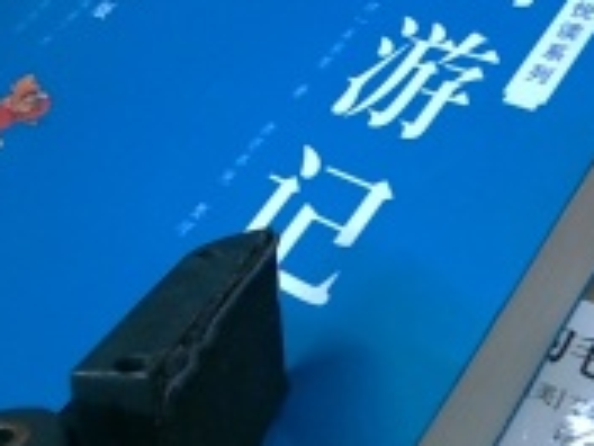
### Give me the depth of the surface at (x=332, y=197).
12.2 centimeters.

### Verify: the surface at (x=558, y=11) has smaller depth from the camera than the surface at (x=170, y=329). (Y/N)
N.

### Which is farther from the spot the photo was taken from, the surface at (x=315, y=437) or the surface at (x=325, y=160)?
The surface at (x=325, y=160).

